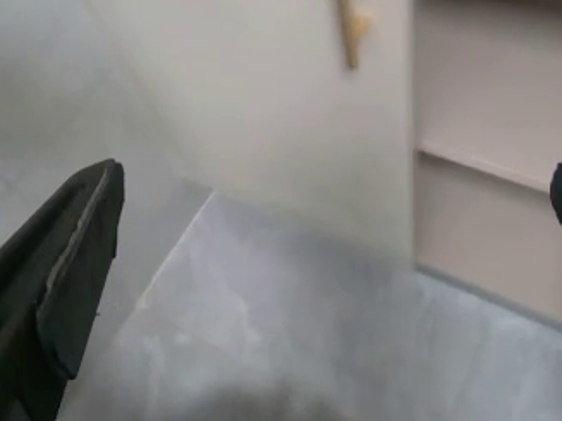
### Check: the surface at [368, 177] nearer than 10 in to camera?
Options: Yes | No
No

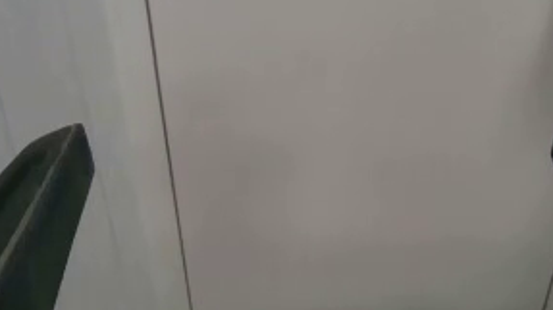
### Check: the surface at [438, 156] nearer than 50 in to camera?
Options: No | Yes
Yes

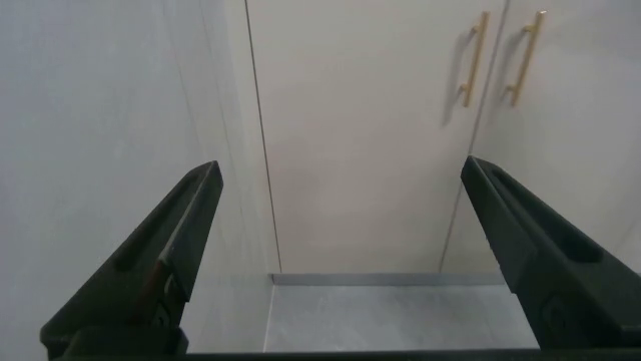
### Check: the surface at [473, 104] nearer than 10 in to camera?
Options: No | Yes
No

